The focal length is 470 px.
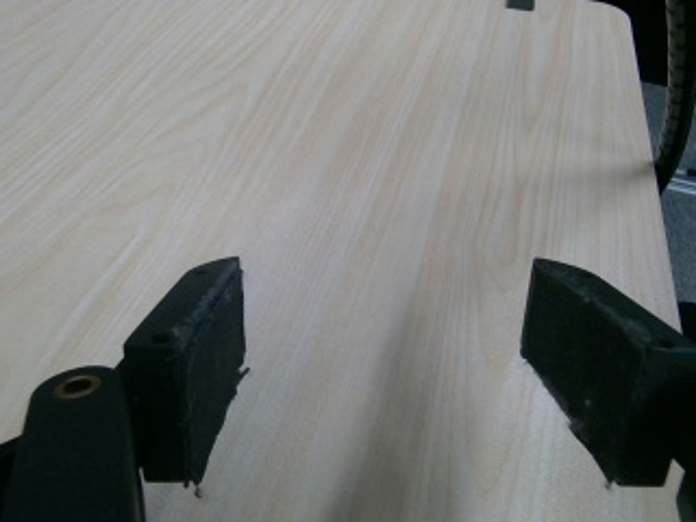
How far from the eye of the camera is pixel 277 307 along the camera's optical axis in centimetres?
18.8

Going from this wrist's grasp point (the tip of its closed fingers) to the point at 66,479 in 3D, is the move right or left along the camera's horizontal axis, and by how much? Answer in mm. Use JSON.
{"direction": "left", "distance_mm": 39}

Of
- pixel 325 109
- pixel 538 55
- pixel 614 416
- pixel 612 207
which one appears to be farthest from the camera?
pixel 538 55

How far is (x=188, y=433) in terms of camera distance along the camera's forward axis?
0.234 feet

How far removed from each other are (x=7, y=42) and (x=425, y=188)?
0.300 meters

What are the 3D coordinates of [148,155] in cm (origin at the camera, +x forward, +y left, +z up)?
(24.5, 10.4, 5.5)

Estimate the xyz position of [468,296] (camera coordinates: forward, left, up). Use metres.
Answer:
(0.194, -0.049, -0.015)

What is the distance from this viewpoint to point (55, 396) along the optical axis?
0.064 meters

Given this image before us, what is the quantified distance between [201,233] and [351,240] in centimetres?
6.7

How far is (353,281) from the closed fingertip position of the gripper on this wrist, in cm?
8.4

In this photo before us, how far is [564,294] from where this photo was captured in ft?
0.295

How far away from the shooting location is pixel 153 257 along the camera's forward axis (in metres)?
0.202

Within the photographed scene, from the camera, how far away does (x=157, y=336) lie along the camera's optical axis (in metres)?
0.071

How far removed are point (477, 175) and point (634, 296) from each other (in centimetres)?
9.1

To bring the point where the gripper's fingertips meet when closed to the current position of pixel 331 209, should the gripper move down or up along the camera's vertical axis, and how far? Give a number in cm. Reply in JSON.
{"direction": "up", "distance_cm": 3.2}

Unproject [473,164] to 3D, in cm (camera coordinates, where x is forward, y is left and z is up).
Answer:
(24.7, -6.5, 5.1)

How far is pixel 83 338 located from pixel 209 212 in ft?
0.250

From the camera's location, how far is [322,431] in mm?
157

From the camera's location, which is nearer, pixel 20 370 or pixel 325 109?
pixel 20 370

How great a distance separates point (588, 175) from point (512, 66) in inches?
4.30

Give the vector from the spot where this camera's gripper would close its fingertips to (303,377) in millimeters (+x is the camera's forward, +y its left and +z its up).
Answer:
(56, 25, -34)

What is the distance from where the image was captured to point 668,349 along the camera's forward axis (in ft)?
0.223

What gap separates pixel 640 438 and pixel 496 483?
0.288 feet

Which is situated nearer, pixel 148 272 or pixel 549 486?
pixel 549 486

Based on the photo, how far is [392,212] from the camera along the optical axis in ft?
0.732

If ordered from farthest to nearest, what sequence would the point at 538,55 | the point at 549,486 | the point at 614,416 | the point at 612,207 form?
the point at 538,55 → the point at 612,207 → the point at 549,486 → the point at 614,416

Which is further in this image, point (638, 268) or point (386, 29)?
point (386, 29)
